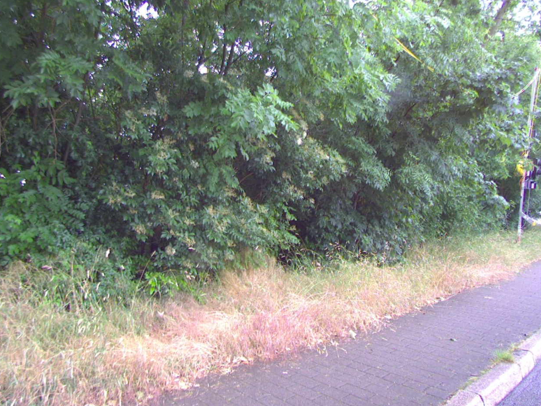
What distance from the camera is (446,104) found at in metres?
7.90

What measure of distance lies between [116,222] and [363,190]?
19.8ft

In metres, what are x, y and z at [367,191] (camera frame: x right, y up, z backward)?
(1.98, 0.22, -9.38)

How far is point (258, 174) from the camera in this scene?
633 centimetres

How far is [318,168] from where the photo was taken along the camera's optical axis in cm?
641

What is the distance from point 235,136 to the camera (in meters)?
3.81

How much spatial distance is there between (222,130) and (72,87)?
4.37 feet

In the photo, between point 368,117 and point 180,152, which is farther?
point 368,117

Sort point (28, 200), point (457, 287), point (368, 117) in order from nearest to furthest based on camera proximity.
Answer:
point (28, 200) → point (368, 117) → point (457, 287)

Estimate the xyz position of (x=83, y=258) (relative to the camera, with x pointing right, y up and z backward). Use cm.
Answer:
(-190, -54, -419)

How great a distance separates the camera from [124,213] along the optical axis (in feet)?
15.0

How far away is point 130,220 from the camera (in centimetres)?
470

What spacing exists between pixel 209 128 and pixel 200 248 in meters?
1.41

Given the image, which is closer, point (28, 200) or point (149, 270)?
point (28, 200)

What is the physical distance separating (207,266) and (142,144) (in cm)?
227

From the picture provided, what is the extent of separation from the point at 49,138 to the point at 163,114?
1133mm

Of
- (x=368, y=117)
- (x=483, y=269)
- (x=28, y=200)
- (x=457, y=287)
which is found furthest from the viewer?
(x=483, y=269)

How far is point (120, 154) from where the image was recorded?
4.83 meters

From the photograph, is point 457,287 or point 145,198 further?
point 457,287

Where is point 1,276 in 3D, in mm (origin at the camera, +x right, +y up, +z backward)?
(-2510, -660, -3749)

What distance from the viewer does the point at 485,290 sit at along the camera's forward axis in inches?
314

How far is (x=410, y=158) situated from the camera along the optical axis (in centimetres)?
798

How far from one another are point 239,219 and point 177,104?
1.58 meters
